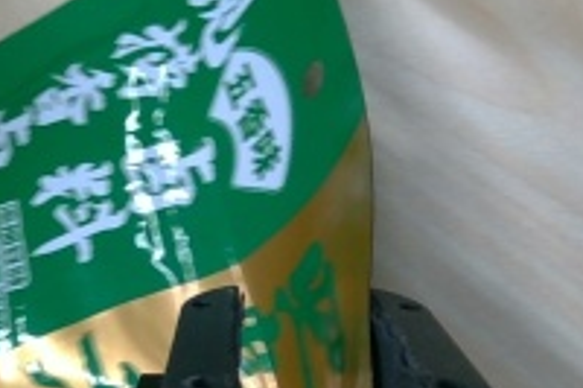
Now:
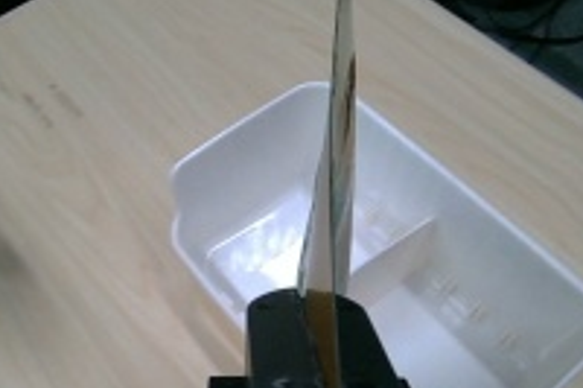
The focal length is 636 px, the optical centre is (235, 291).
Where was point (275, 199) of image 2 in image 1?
out of view
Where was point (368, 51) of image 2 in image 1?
out of view
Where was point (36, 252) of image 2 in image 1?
out of view
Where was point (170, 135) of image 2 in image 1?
out of view
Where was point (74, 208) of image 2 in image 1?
out of view
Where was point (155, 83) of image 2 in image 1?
out of view
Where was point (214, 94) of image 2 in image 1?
out of view
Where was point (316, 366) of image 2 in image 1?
on the gripper
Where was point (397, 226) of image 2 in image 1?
out of view
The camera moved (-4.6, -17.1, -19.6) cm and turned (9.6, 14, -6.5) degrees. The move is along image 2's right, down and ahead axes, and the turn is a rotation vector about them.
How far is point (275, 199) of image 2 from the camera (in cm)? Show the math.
Same point in image 1: out of view, so can't triangulate
Estimated depth ≈ 47.0 cm
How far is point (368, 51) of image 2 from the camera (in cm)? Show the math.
Same point in image 1: out of view, so can't triangulate
Estimated depth ≈ 54.1 cm
